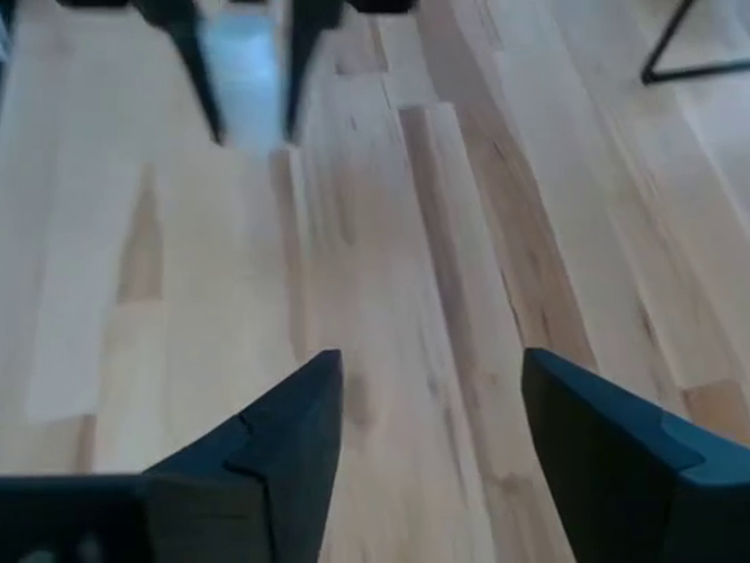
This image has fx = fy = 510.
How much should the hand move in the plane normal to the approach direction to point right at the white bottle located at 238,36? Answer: Left by 79 mm / up by 79 mm.
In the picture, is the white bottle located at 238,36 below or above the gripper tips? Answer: Above.
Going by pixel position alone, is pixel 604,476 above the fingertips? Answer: No.
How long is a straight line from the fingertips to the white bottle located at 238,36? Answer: 185 mm.
